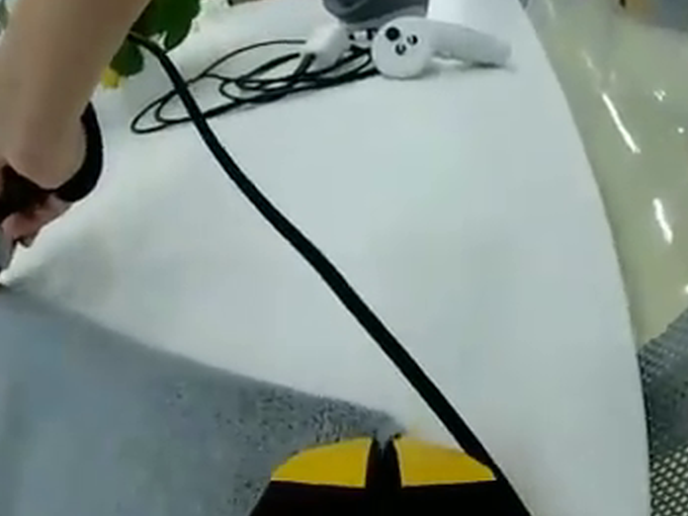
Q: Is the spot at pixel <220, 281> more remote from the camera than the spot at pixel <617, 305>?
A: Yes.
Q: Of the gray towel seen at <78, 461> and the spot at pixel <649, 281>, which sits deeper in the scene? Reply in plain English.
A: Looks like the spot at pixel <649, 281>.
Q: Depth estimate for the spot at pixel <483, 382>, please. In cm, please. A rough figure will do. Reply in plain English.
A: Around 14 cm.
